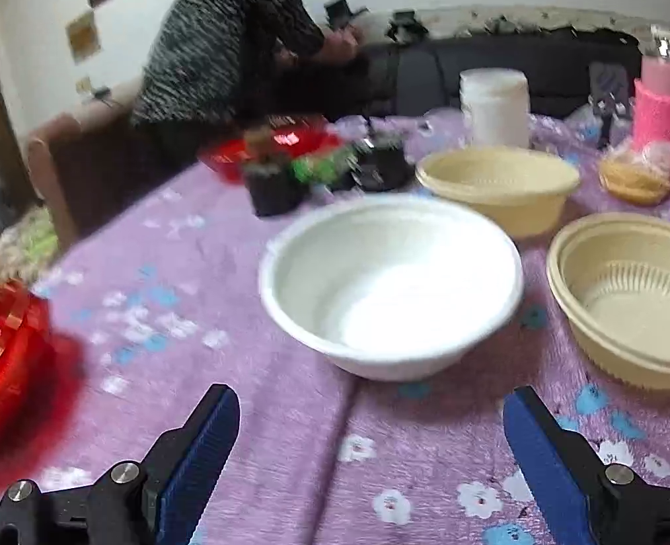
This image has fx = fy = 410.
nearest to cam (the spot at (501, 544)|the spot at (199, 190)): the spot at (501, 544)
farther from viewpoint the spot at (386, 473) vs the spot at (238, 40): the spot at (238, 40)
line length the spot at (600, 270) to the spot at (199, 190): 51.6 centimetres
the spot at (600, 270) depth (from camera): 23.7 centimetres
the spot at (366, 258) depth beyond the spot at (371, 340): 4.0 centimetres
